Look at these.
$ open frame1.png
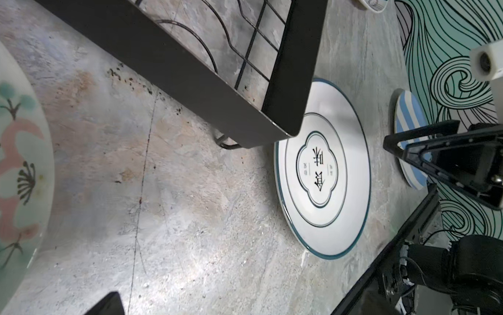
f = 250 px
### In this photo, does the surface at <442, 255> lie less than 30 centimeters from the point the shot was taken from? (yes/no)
No.

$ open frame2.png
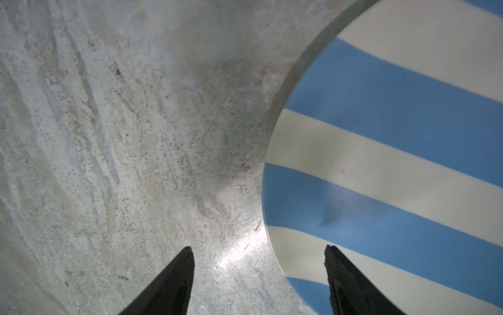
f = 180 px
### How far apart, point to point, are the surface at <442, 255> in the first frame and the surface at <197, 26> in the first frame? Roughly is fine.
The segment joining the surface at <442, 255> in the first frame and the surface at <197, 26> in the first frame has a length of 47 centimeters.

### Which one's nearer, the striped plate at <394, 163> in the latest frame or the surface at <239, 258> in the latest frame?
Of the two, the striped plate at <394, 163> in the latest frame and the surface at <239, 258> in the latest frame, the one nearest the camera is the striped plate at <394, 163> in the latest frame.

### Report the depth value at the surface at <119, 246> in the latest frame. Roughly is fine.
Seen from the camera, the surface at <119, 246> in the latest frame lies at a depth of 14 centimeters.

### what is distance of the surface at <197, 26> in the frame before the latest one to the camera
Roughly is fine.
The surface at <197, 26> in the frame before the latest one appears at a camera distance of 21 centimeters.

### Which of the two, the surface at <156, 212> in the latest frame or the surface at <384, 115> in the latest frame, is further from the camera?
In terms of distance to the camera, between the surface at <156, 212> in the latest frame and the surface at <384, 115> in the latest frame the larger belongs to the surface at <156, 212> in the latest frame.

